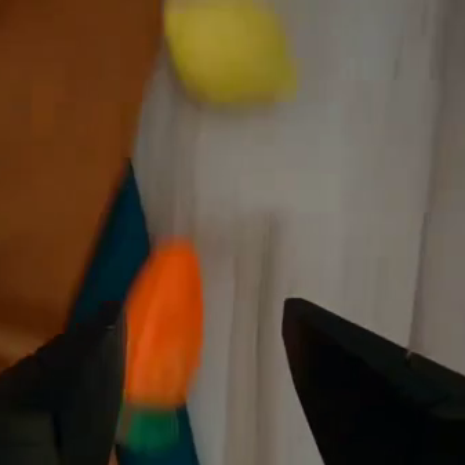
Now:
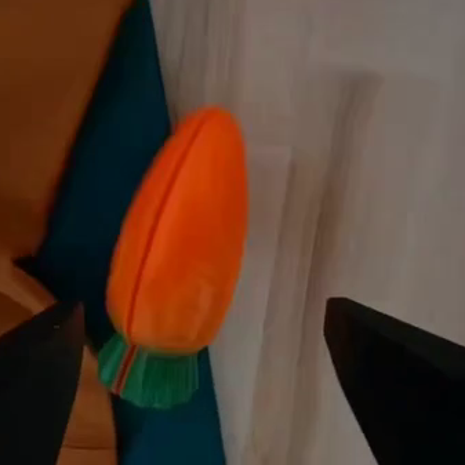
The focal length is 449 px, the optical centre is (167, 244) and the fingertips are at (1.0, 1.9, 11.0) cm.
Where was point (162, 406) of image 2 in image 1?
[153, 448]
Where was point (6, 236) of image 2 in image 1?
[40, 330]
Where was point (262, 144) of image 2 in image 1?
[214, 255]
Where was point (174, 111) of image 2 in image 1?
[152, 236]
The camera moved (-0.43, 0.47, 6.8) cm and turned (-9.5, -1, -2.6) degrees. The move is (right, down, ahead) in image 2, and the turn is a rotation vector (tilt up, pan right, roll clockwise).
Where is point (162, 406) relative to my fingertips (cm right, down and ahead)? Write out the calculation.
Match in image 1: (153, 448)
Lens distortion: small
Corrected for the turn = (153, 448) rotated by (9.5, 1, 2.6) degrees = (154, 363)
Shift in y = 363 - 406 = -43 px
Pixels from centre = 363 - 244 = 119 px
Depth = (focal length * move down - pixels from centre * move ahead) / shift = (449 * 0.47 - 119 * 6.8) / (-43) = (211.03 - 809.2) / (-43) = -598.17 / (-43) = 13.9 cm
Right of the camera = (x - centre x) * depth / focal length = (162 - 167) * 13.9 / 449 = -0.2 cm
Down from the camera = (y - centre y) * depth / focal length = (406 - 244) * 13.9 / 449 = 5.0 cm
Offset = (right, down, depth) - fingertips = (-0.2, 5.0, 13.9) - (1.0, 1.9, 11.0) = (-1.2, 3.1, 2.9) cm
Between the fingers? no
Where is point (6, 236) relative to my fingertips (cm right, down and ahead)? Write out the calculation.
Match in image 1: (40, 330)
Lens distortion: small
Corrected for the turn = (40, 330) rotated by (9.5, 1, 2.6) degrees = (48, 249)
Shift in x = 48 - 6 = 42 px
Pixels from centre = 48 - 167 = -119 px
Depth = (focal length * move right - pixels from centre * move ahead) / shift = (449 * (-0.43) - (-119) * 6.8) / 42 = (-193.07 - (-809.2)) / 42 = 616.13 / 42 = 14.7 cm
Right of the camera = (x - centre x) * depth / focal length = (6 - 167) * 14.7 / 449 = -5.3 cm
Down from the camera = (y - centre y) * depth / focal length = (236 - 244) * 14.7 / 449 = -0.3 cm
Offset = (right, down, depth) - fingertips = (-5.3, -0.3, 14.7) - (1.0, 1.9, 11.0) = (-6.3, -2.2, 3.7) cm
Between the fingers? no
